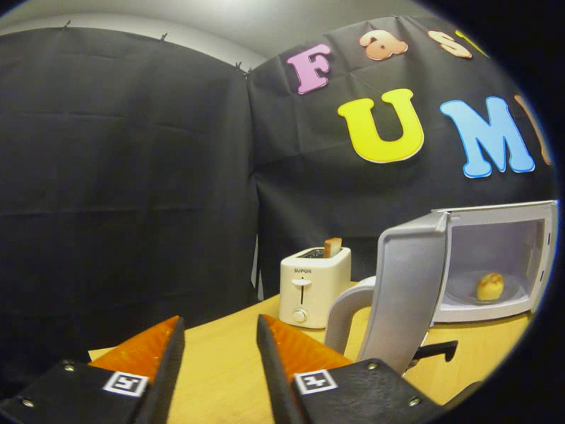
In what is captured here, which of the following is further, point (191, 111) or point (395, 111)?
point (191, 111)

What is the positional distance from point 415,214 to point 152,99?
1005 millimetres

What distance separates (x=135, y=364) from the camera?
2.52 inches

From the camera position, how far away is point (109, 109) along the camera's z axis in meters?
0.55

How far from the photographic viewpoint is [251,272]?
92.4cm

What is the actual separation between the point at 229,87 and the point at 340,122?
0.57 m

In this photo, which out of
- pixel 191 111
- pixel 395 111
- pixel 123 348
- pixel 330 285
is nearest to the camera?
pixel 123 348

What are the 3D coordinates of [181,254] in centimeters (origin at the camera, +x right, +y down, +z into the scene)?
(-33.3, 16.5, 71.0)

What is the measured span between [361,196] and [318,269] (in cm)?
44.7

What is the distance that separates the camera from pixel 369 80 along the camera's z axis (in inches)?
28.13

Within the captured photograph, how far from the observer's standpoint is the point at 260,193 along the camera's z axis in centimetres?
99.0

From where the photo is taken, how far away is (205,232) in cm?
78.8

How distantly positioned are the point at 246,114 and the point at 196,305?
38.40 inches

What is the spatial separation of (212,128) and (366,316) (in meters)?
0.90

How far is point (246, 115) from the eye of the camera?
39.65 inches

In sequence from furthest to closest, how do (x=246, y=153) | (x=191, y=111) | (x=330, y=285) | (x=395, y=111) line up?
(x=246, y=153) → (x=191, y=111) → (x=395, y=111) → (x=330, y=285)

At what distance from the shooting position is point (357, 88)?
2.452 ft

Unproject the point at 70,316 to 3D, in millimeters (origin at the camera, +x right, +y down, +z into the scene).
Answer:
(-604, 357, 396)

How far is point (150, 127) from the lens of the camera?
665 mm

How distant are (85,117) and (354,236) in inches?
39.89

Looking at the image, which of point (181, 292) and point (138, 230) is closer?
point (138, 230)

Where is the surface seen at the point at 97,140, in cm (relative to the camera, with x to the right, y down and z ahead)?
(-55.8, -28.3, 52.7)
